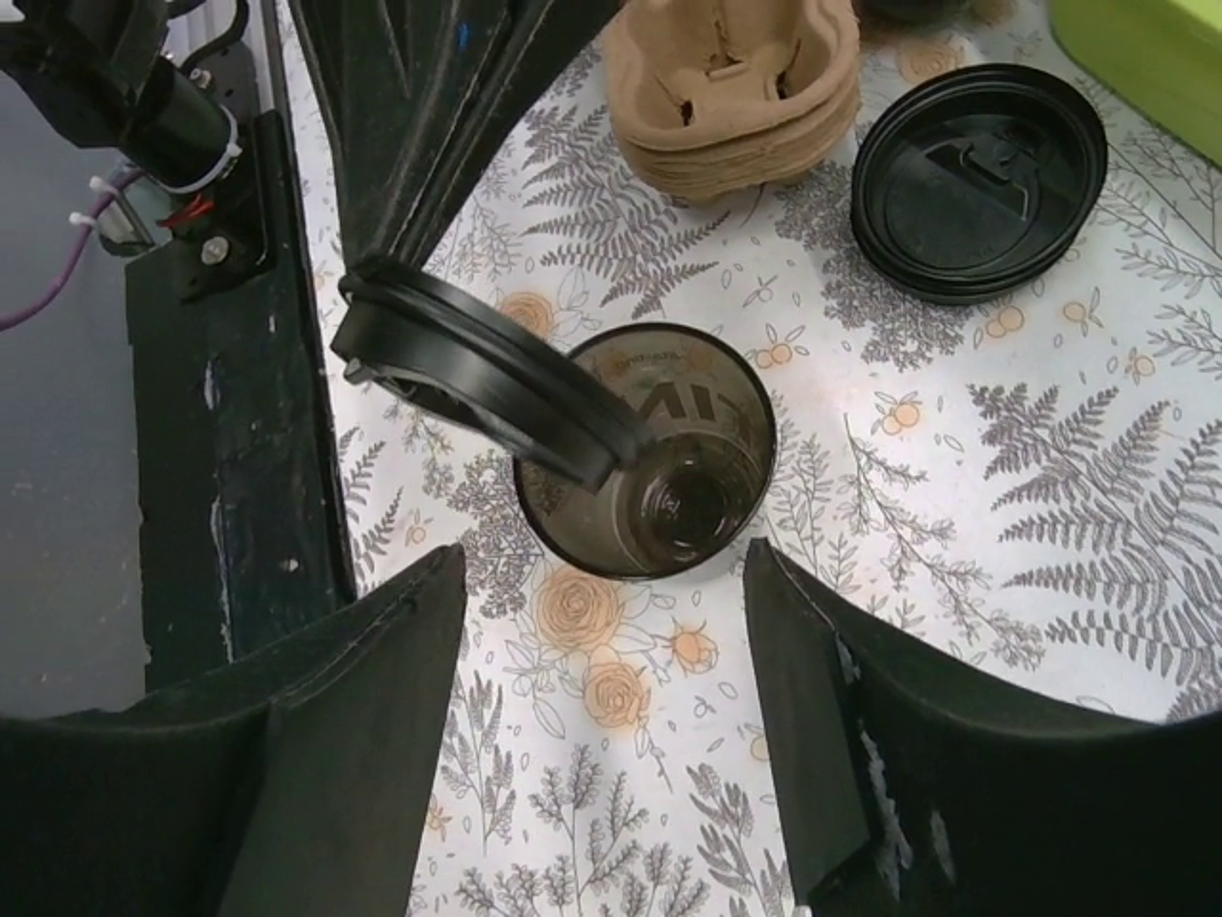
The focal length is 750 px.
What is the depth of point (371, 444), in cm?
39.2
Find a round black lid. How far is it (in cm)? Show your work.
Location: (982, 170)
Opposite edges: (910, 293), (1037, 71)
Apparent size = √((1037 − 910)² + (293 − 71)²) = 256 px
True size ≈ 10.0 cm
Depth = focal length × true size ÷ apparent size = 750 × 10.0 ÷ 256 = 29.3 cm
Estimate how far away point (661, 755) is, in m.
0.31
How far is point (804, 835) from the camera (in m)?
0.10
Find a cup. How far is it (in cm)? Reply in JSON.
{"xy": [663, 514], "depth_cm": 33.3}
